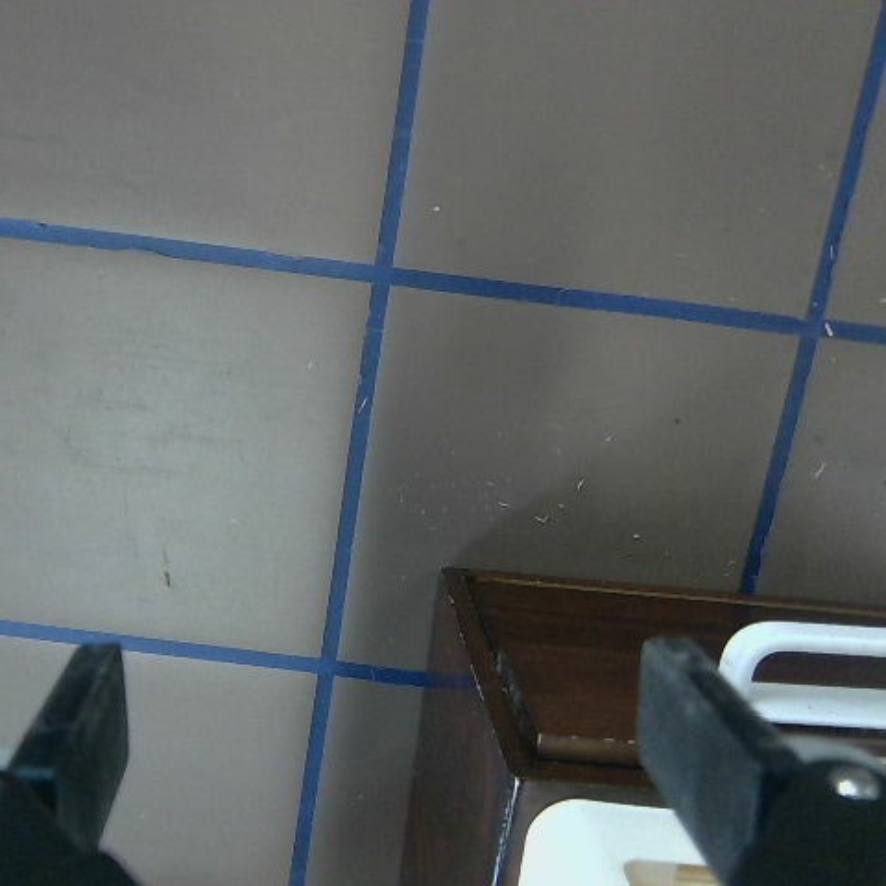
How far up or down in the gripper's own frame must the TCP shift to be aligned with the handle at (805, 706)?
Down: 10.6 cm.
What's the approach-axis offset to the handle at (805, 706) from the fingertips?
17.5 cm.
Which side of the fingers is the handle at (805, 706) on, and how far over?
Right: 18.1 cm.
